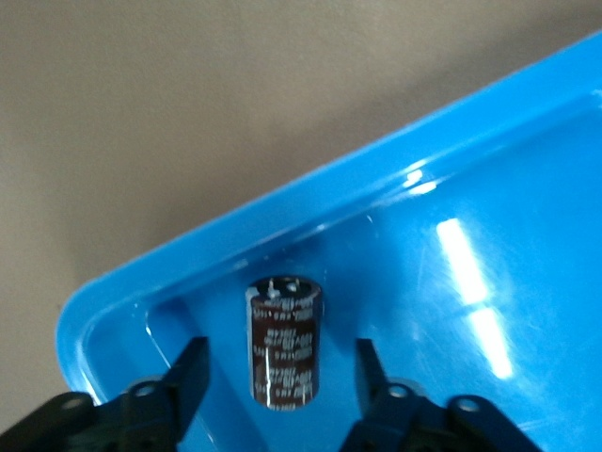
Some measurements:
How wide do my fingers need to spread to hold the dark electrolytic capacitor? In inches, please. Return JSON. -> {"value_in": 1.0}
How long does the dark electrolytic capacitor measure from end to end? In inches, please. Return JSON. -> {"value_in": 1.9}
